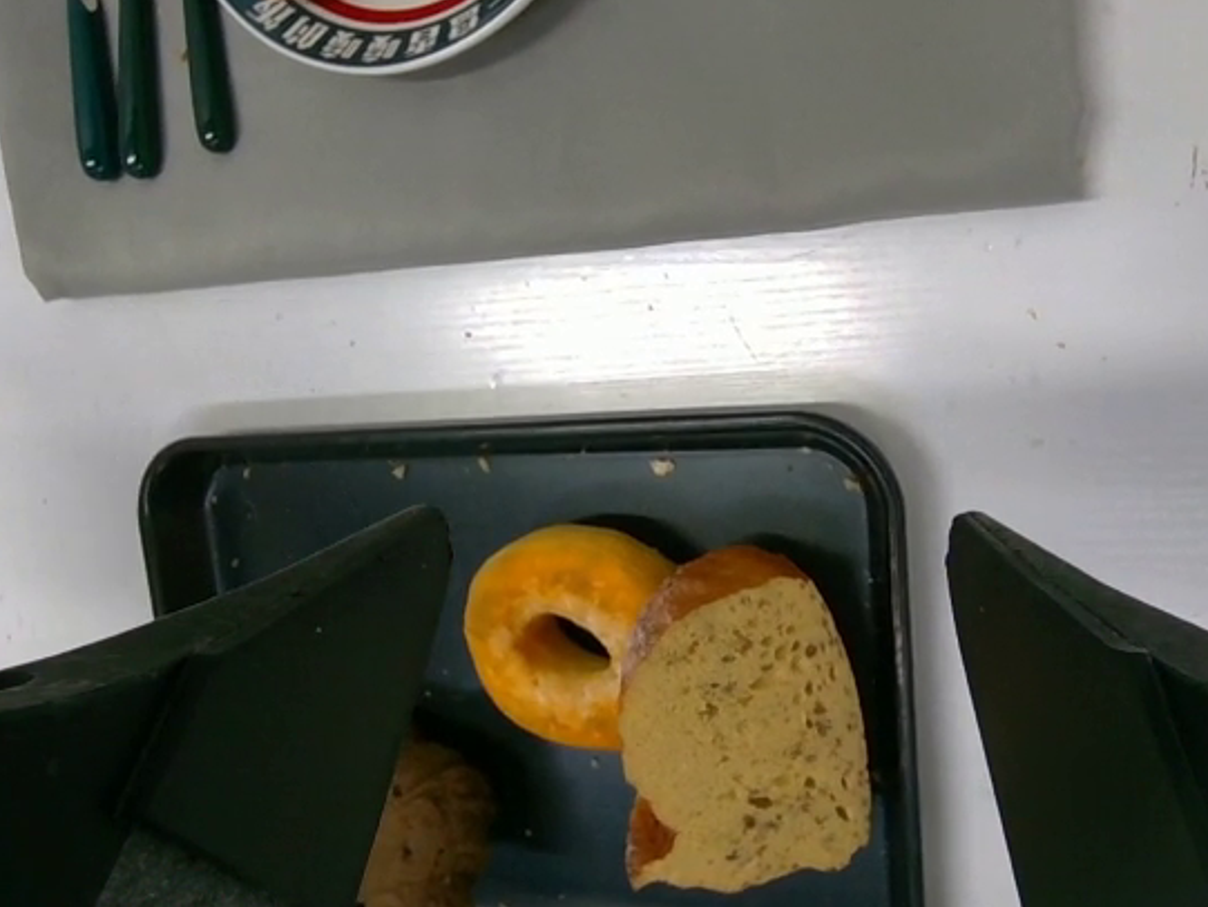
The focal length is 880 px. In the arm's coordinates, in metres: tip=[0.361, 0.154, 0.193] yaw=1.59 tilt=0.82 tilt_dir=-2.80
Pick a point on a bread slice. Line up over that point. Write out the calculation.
Bread slice: at (742, 727)
Spot straight below the gripper: (860, 429)
Error right in the image ≈ -0.033 m
Error up in the image ≈ -0.099 m
Image right, in the arm's axes = (cos(yaw), sin(yaw)) = (cos(1.59), sin(1.59)) = (-0.019, 1.000)
Image up, in the arm's axes = (-sin(yaw), cos(yaw)) = (-1.000, -0.019)
Move = error right · image right + error up · image up = -0.033 · (-0.019, 1.000) + (-0.099) · (-1.000, -0.019) = (0.100, -0.031) m
Target = tip + move = (0.361, 0.154) + (0.100, -0.031) = (0.461, 0.123) m
Distance to move = √(0.100² + (-0.031)²) = 0.105 m
Lined up before moving (within 0.02 m)? 0.105 ≥ 0.02, so no
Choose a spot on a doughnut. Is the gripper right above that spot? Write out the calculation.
Doughnut: at (548, 631)
Spot straight below the gripper: (860, 429)
Error right in the image ≈ -0.121 m
Error up in the image ≈ -0.085 m
Image right, in the arm's axes = (cos(yaw), sin(yaw)) = (cos(1.59), sin(1.59)) = (-0.019, 1.000)
Image up, in the arm's axes = (-sin(yaw), cos(yaw)) = (-1.000, -0.019)
Move = error right · image right + error up · image up = -0.121 · (-0.019, 1.000) + (-0.085) · (-1.000, -0.019) = (0.087, -0.119) m
Target = tip + move = (0.361, 0.154) + (0.087, -0.119) = (0.448, 0.035) m
Distance to move = √(0.087² + (-0.119)²) = 0.147 m
Lined up (within 0.02 m)? 0.147 ≥ 0.02, so no
